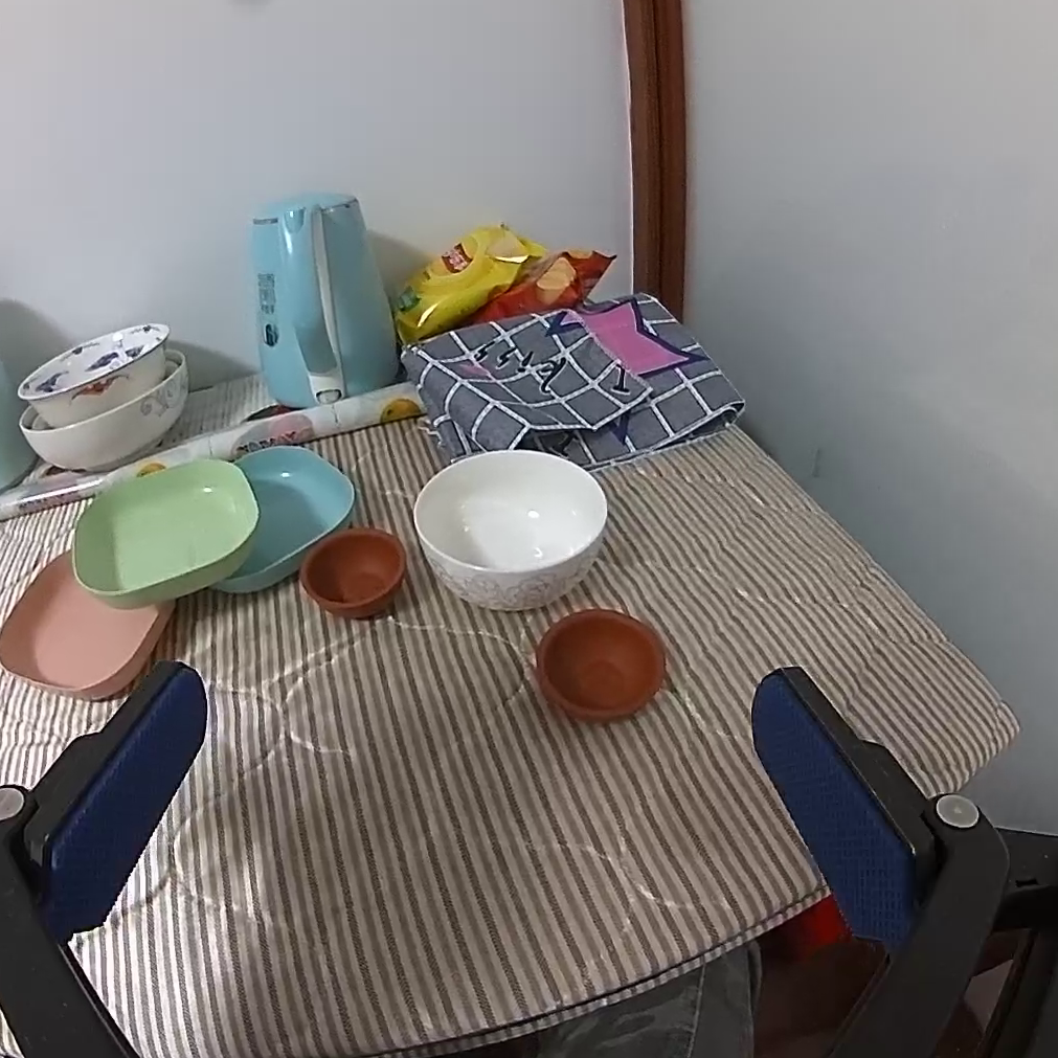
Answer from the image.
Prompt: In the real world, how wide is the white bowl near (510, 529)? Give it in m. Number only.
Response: 0.118

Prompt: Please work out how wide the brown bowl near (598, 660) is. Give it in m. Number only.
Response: 0.072

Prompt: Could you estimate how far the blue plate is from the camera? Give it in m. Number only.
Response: 0.513

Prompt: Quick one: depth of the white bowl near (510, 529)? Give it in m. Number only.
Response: 0.448

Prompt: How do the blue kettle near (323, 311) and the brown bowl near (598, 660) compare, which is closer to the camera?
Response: brown bowl

